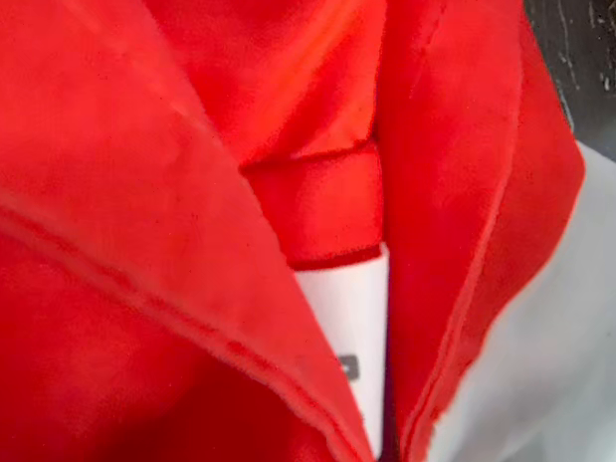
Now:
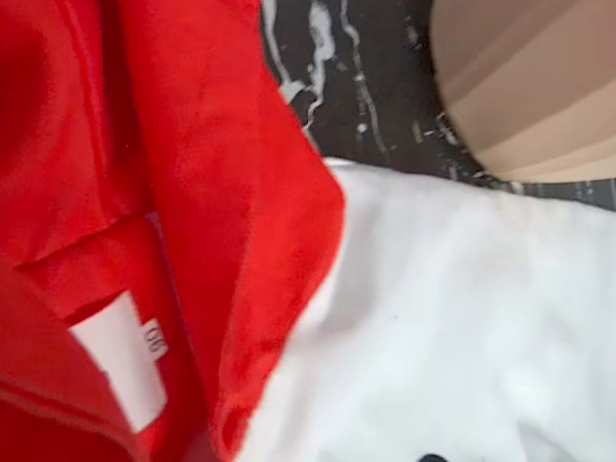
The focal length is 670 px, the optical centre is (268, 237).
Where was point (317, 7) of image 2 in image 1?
out of view
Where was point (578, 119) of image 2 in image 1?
out of view
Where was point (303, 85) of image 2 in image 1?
out of view
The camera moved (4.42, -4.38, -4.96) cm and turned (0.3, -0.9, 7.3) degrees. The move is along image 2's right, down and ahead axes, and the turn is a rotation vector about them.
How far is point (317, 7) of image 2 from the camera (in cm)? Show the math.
Same point in image 1: out of view, so can't triangulate
Depth ≈ 25.1 cm
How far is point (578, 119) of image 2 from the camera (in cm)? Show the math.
Same point in image 1: out of view, so can't triangulate
Depth ≈ 25.2 cm
